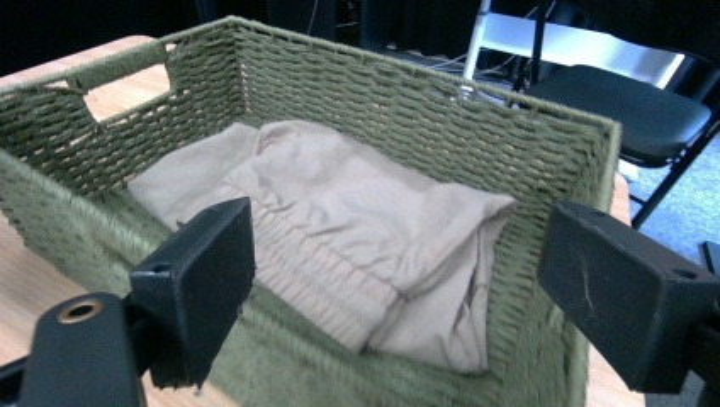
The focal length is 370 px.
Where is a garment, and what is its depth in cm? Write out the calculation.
Location: (357, 223)
Endpoints: (152, 167), (488, 295)
Apparent span = sqrt((488 - 152)**2 + (295 - 167)**2) = 360 px
Physical span ~ 29.8 cm
Depth = focal length * physical span / apparent span = 370 * 29.8 / 360 = 30.6 cm
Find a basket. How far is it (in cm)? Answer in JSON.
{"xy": [365, 87], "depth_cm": 35.2}
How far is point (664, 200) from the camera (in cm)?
135.9
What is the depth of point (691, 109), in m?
0.93
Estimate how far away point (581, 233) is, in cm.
8.1
